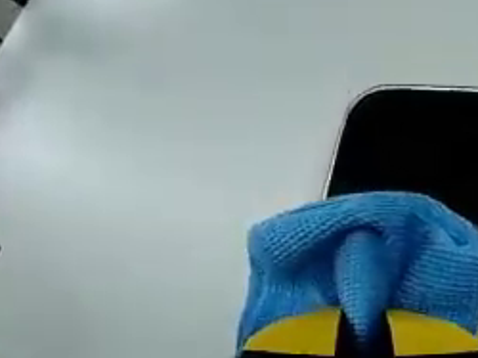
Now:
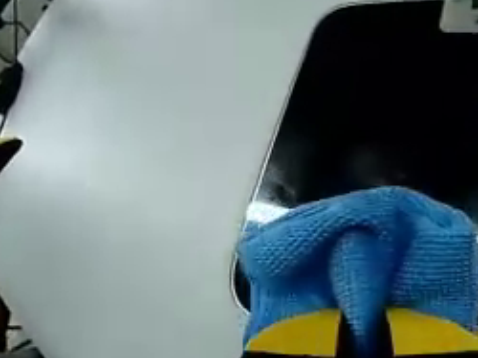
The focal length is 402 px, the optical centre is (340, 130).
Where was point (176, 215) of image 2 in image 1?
[188, 326]
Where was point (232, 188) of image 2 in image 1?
hidden
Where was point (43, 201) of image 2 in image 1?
[23, 267]
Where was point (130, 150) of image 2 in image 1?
[120, 230]
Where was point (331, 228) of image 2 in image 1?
moved
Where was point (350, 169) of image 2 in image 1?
hidden
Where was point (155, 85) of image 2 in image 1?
[143, 148]
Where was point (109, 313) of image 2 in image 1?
out of view
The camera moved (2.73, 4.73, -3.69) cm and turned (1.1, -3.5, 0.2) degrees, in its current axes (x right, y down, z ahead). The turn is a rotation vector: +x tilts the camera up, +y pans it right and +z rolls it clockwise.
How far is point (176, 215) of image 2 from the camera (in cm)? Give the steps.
In image 1: (188, 326)
Lens distortion: too large to triangulate
Depth ≈ 19.5 cm
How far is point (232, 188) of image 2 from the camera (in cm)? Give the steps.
In image 1: hidden, so can't triangulate
Depth ≈ 18.8 cm
